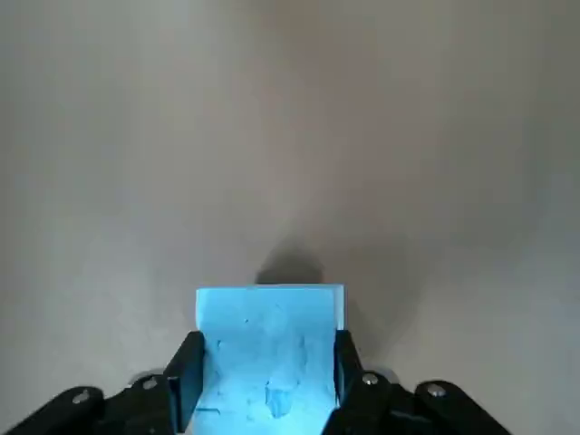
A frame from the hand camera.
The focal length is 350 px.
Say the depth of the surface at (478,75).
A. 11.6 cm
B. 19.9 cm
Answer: B
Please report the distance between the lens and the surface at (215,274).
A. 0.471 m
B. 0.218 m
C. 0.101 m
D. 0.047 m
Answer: B
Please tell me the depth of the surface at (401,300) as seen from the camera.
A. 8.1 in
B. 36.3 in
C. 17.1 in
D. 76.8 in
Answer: A
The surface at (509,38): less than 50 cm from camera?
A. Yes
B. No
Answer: A
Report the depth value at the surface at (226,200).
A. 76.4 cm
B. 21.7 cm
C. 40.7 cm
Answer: B
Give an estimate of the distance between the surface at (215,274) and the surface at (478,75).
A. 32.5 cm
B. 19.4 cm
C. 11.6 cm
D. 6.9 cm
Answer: B
